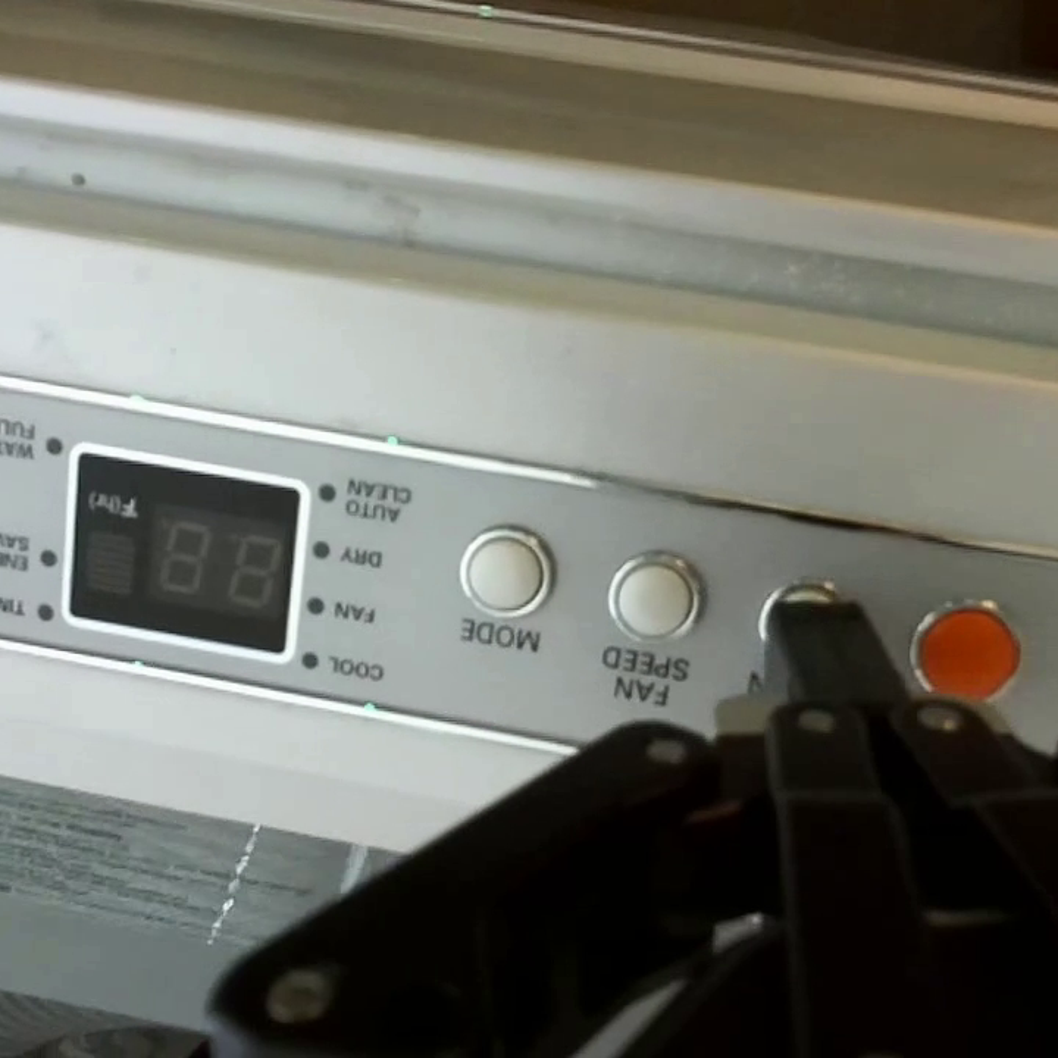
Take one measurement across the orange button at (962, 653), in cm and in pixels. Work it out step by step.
Actual size ≈ 1.8 cm
Opposite edges: (911, 653), (1020, 653)
Size in pixels = 1020 − 911 = 109 px
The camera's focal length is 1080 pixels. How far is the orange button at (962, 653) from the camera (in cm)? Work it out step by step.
Distance = focal length × actual size / size in pixels = 1080 × 1.8 / 109 = 17.8 cm
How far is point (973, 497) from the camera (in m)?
0.176
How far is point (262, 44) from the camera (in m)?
0.251
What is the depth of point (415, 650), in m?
0.188
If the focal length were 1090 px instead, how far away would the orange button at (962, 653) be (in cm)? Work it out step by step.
Distance = focal length × actual size / size in pixels = 1090 × 1.8 / 109 = 18.0 cm
